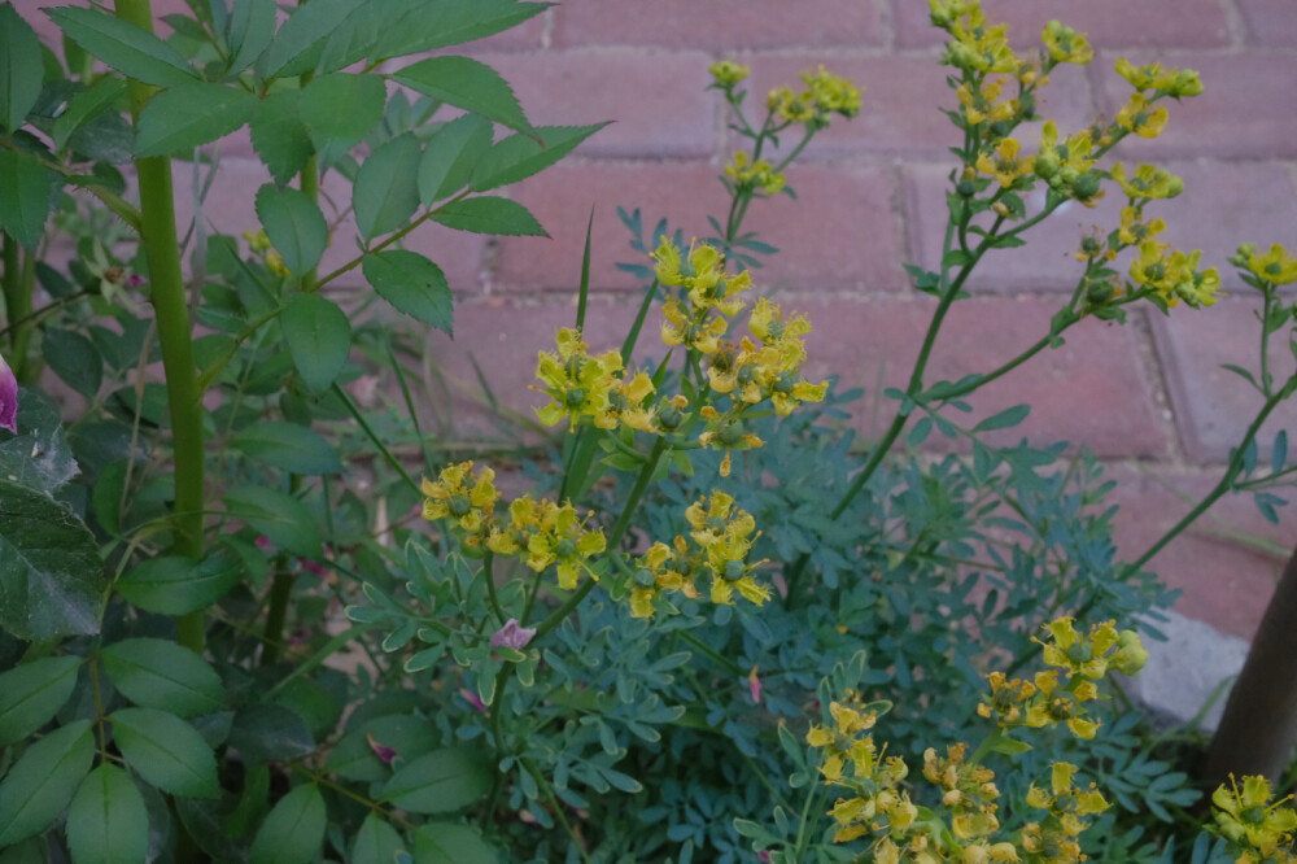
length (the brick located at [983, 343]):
21.3 cm
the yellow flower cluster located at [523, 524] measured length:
5.3 cm
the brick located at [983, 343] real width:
8.7 cm
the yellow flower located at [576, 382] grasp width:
2.2 cm
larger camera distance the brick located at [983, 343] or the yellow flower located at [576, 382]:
The brick
